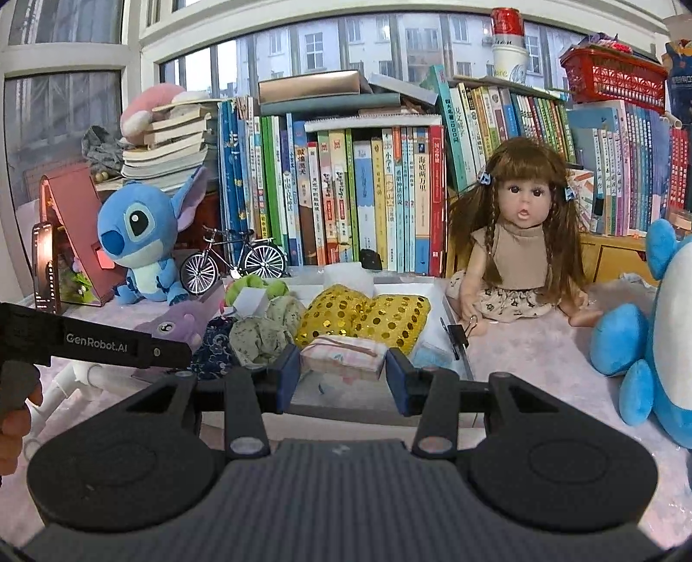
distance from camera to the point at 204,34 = 562 millimeters.
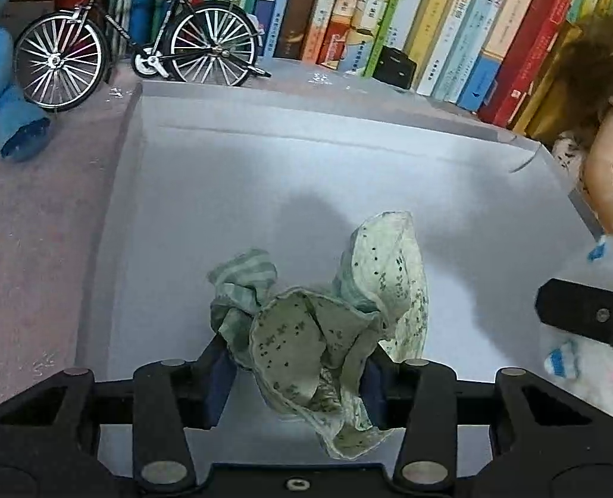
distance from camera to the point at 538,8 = 306 millimeters.
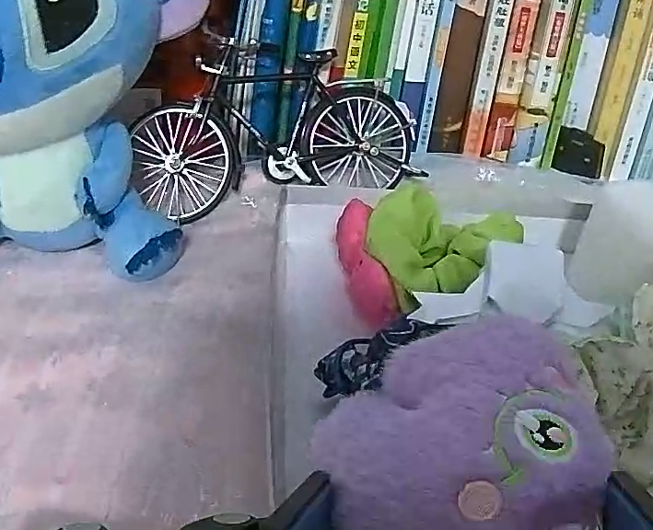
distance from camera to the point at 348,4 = 392 millimeters.
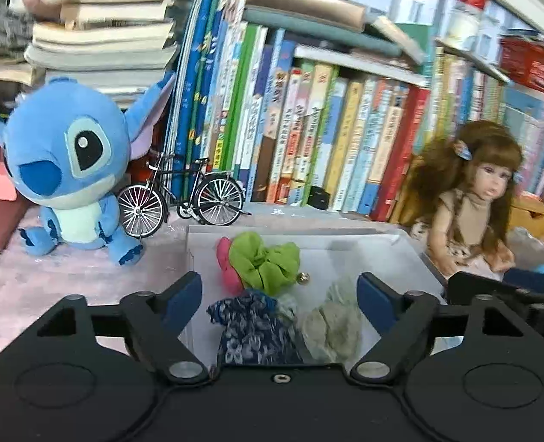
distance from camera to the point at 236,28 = 327 millimeters.
